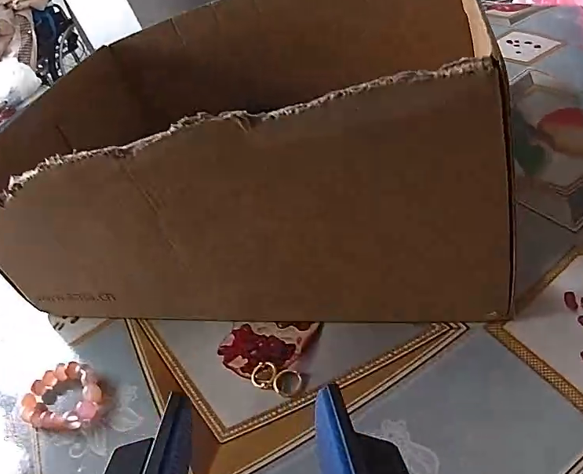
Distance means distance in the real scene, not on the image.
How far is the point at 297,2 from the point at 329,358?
0.861ft

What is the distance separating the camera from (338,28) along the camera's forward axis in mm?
339

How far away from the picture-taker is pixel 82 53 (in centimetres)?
222.3

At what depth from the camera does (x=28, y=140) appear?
30.8cm

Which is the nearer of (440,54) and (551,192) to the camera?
(551,192)

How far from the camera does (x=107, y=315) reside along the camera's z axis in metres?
0.280

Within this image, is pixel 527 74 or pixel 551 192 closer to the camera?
pixel 551 192

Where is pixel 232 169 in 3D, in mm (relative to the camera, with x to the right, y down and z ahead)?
(-21, -24, 171)

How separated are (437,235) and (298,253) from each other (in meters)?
0.057

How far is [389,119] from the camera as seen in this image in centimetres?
14.2

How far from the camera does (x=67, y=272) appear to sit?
255 mm

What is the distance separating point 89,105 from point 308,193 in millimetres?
280

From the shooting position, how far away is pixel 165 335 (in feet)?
0.832

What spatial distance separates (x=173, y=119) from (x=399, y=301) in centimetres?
31.0

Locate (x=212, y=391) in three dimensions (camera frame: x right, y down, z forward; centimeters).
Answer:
(-3.7, 7.2, 21.5)

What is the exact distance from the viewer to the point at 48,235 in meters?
0.233

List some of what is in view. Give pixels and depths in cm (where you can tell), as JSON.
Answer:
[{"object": "pink bead bracelet", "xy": [67, 394]}, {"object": "cardboard box", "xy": [271, 207], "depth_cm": 17.9}]

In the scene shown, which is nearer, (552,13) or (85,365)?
(85,365)
